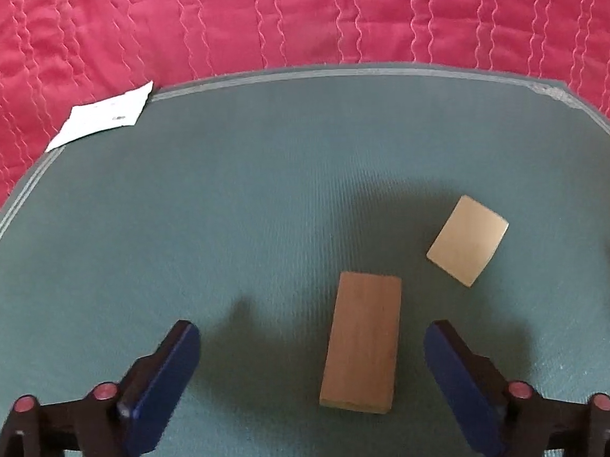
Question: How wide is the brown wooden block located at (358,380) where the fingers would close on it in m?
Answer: The estimated width of the brown wooden block located at (358,380) is 0.027m.

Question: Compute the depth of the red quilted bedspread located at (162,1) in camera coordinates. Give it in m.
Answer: The estimated depth of the red quilted bedspread from the camera is 0.306m.

